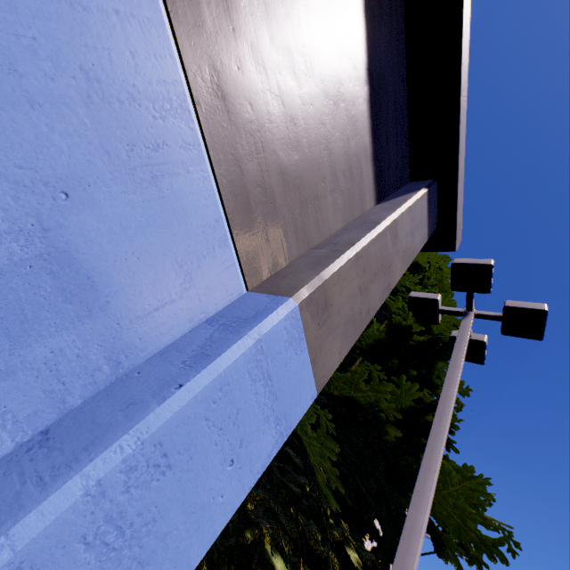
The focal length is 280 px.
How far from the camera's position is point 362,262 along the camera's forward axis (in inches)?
117

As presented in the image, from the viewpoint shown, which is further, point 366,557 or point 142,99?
point 366,557

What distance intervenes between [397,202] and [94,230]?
4041mm

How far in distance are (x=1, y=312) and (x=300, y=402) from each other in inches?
73.4

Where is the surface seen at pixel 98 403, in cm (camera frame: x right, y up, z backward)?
(-96, -60, -146)

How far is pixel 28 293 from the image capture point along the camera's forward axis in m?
1.28

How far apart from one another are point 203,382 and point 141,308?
1.96 ft

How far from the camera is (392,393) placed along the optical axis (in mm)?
4570

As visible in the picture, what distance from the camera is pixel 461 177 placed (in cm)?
567

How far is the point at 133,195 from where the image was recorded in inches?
63.0

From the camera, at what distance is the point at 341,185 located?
3.53 metres

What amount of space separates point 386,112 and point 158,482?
5.30 m

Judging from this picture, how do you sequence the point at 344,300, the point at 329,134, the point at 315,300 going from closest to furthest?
the point at 315,300 → the point at 344,300 → the point at 329,134

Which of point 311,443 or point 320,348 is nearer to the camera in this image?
point 320,348

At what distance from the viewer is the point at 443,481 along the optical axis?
4109mm

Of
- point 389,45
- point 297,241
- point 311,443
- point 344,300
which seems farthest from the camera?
point 389,45

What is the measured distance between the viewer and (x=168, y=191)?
176cm

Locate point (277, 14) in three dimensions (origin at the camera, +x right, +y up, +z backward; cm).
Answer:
(-6, 227, -239)

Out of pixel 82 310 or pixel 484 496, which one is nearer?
pixel 82 310

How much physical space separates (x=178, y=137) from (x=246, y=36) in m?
1.08

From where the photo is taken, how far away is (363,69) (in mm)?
3756

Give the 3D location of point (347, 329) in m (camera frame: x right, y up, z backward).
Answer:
(0.62, -0.45, -2.83)

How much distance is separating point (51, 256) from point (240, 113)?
1.62 meters
